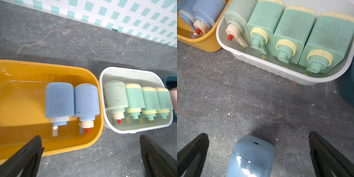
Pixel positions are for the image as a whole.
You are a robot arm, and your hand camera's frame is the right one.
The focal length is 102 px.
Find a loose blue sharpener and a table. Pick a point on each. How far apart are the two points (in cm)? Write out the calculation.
Loose blue sharpener: pixel (252, 155), depth ≈ 12.6 cm
Table: pixel (224, 97), depth ≈ 24.1 cm
Offset in the image plane ≈ 8.9 cm
Depth offset = 24.1 − 12.6 = 11.5 cm
Straight-line distance = √(offset in the image plane² + depth offset²) = √(8.9² + 11.5²) = 14.5 cm
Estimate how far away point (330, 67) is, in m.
0.17
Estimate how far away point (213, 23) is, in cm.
22.5
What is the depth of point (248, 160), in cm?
12.5
